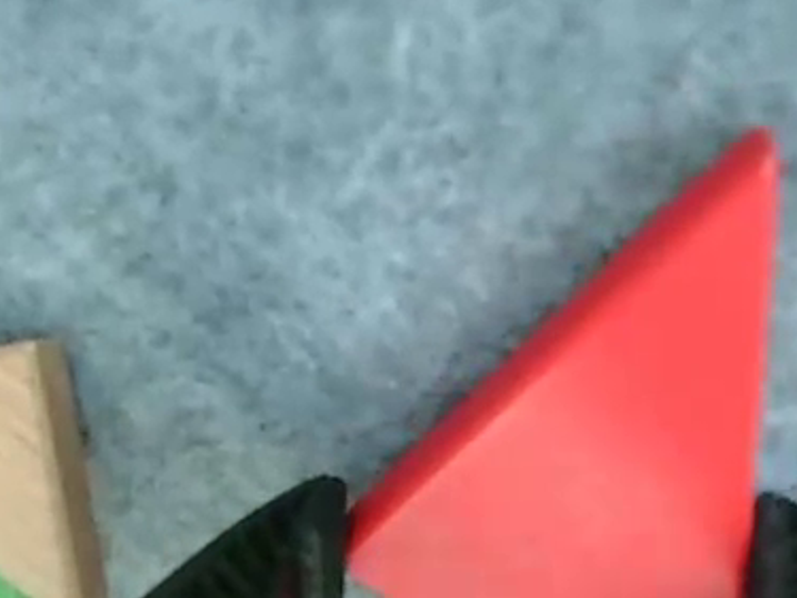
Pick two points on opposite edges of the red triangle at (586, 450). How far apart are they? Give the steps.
Real size ≈ 3.5 cm
Edge pixels: (426, 437), (752, 464)
Size in pixels = √((752 - 426)² + (464 - 437)²) = 327 px
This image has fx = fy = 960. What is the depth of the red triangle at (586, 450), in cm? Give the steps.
Distance = focal length · real size / size in pixels = 960 · 3.5 / 327 = 10.3 cm
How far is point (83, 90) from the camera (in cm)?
10.1
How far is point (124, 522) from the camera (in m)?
0.13
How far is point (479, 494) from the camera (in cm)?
10.5
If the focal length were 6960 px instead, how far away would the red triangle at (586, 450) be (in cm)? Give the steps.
Distance = focal length · real size / size in pixels = 6960 · 3.5 / 327 = 74.5 cm
